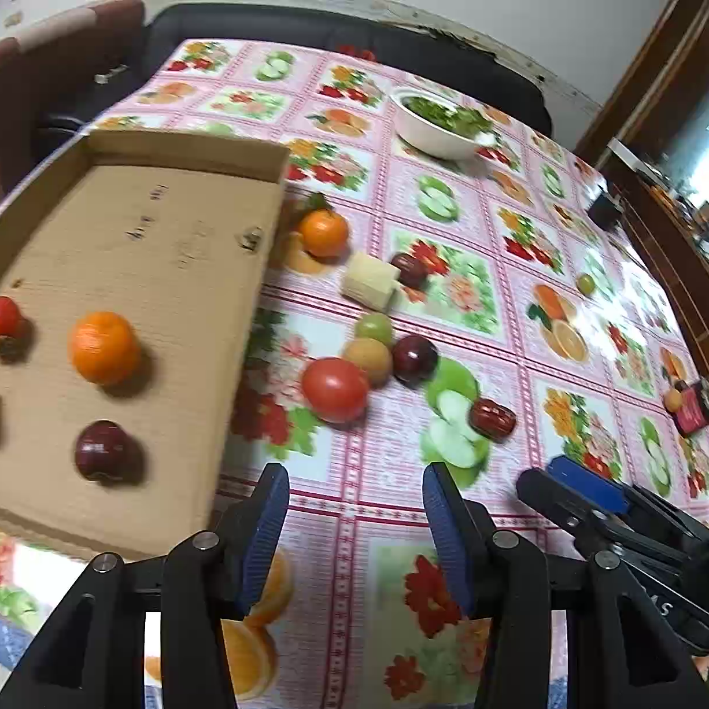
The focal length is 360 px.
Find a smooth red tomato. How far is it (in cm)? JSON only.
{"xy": [335, 389], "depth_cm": 16.6}
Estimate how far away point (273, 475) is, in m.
0.109
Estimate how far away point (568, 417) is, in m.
0.239
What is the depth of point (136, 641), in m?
0.052
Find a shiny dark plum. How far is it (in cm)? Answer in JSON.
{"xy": [104, 451], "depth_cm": 11.9}
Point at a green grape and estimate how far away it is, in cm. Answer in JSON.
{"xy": [374, 327], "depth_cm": 20.2}
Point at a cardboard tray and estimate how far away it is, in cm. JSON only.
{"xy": [188, 191], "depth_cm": 23.3}
